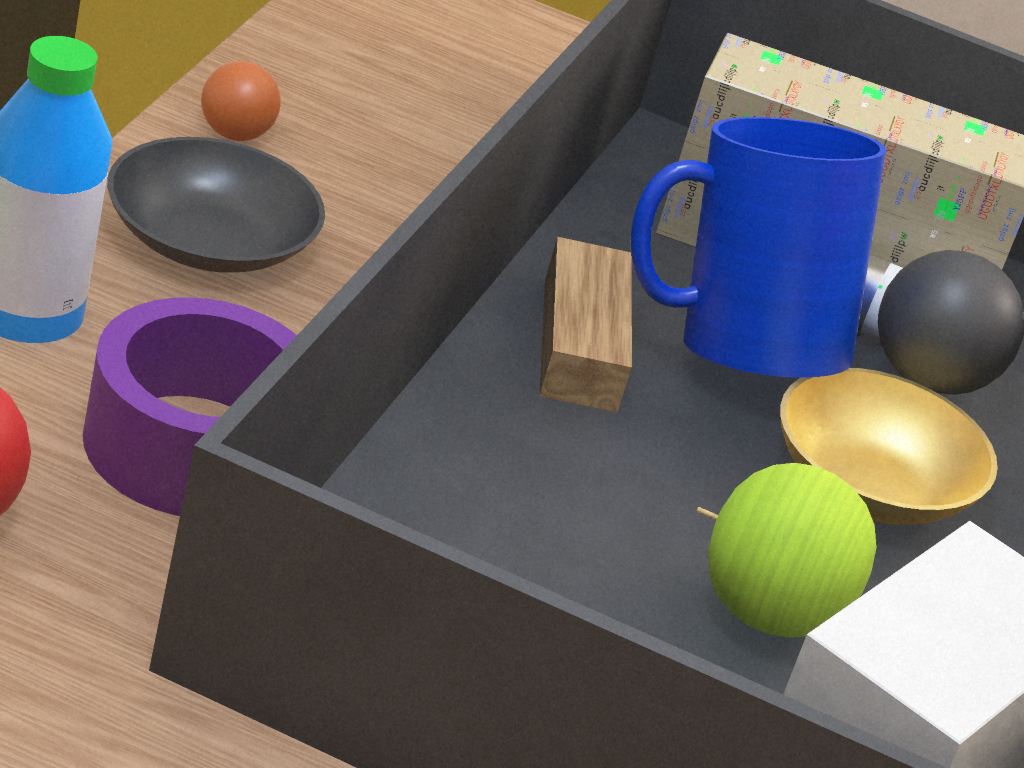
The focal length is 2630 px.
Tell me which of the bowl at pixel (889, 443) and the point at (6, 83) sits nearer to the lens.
bowl at pixel (889, 443)

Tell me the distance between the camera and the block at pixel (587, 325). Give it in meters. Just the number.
1.30

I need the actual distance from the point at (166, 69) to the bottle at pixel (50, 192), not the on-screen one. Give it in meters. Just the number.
2.08

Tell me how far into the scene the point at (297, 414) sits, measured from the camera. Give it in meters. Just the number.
1.11

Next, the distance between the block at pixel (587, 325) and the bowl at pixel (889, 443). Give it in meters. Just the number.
0.16

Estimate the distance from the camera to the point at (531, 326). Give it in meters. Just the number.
1.34

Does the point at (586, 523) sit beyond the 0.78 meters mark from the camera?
yes

